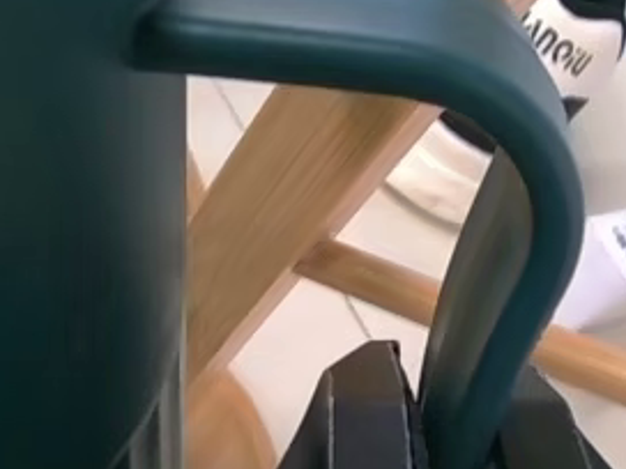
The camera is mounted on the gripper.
Operator: How far away from the viewer does the spot at pixel column 390, row 72 sit, in m? Reply in plain English.
Robot: Approximately 0.060m.
Operator: At what distance from the camera does the spot at pixel column 371, row 132 appear, in m? Reply in plain English.
Robot: The spot at pixel column 371, row 132 sits about 0.146m away.
Operator: Find the handle. Give the pixel, then the depth in m.
Robot: column 491, row 203, 0.072m
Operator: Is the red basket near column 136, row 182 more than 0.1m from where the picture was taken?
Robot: This image doesn't seem to have a red basket in it.
